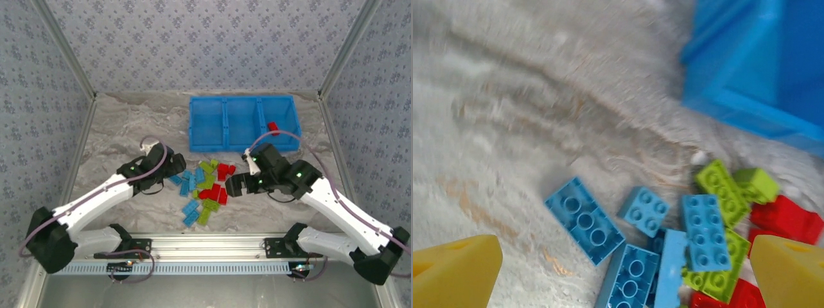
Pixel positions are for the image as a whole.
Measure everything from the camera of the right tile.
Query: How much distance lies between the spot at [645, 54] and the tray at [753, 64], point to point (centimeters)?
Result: 14
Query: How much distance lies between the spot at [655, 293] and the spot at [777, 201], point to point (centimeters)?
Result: 15
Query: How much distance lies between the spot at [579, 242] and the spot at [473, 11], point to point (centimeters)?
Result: 21
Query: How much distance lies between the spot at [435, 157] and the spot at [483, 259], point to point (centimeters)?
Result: 14
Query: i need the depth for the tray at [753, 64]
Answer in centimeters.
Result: 30
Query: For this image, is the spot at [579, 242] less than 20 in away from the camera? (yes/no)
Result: yes
